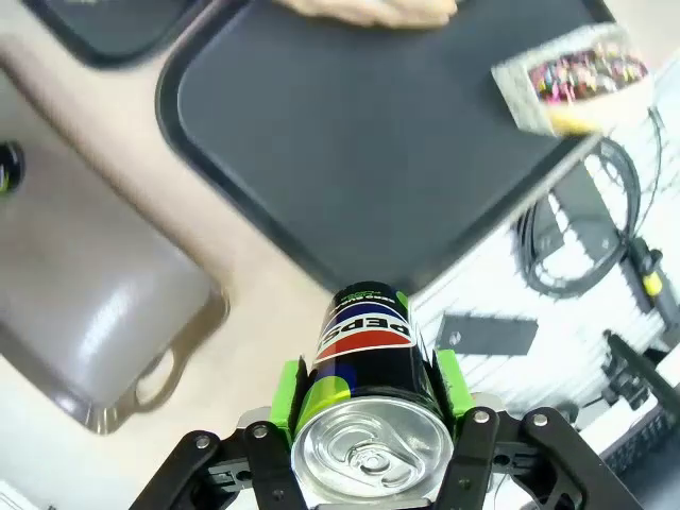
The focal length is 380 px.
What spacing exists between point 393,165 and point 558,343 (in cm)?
47.4

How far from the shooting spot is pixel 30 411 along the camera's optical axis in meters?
0.380

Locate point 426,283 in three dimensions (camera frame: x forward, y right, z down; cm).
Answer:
(31.9, 6.7, 0.8)

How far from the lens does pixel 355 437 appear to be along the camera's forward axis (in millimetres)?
101

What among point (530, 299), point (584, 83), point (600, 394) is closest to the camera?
point (584, 83)

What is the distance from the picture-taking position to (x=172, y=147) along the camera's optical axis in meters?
0.249

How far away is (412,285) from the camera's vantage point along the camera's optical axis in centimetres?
32.0

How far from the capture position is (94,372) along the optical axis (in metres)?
0.347

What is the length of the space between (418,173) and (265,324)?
0.183 metres

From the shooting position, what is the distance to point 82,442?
1.326ft

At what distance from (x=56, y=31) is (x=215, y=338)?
313 millimetres

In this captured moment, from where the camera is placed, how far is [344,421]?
9.9cm

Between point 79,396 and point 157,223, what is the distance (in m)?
0.259

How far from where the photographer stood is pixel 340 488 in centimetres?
10.5

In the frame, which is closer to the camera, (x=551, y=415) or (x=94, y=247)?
(x=551, y=415)

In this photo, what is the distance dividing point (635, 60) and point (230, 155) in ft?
0.960

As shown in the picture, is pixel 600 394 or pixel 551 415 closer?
pixel 551 415

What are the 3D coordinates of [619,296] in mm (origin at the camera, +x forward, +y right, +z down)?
(545, 468, 39)

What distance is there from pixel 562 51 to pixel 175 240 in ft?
1.084

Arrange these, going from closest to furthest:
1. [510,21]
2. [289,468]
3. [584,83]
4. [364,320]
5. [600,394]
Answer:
[289,468] < [364,320] < [584,83] < [510,21] < [600,394]

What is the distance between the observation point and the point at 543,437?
8.4 centimetres

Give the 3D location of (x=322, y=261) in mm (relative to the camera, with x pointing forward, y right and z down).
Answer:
(306, -20, -10)
